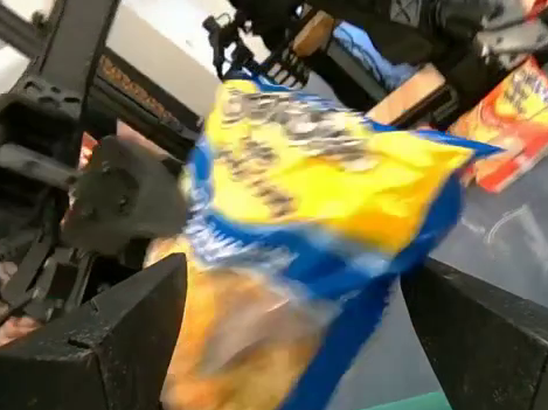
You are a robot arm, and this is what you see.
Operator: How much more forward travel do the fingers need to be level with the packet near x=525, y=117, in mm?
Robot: 273
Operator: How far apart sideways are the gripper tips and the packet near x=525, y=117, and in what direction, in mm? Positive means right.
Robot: 236
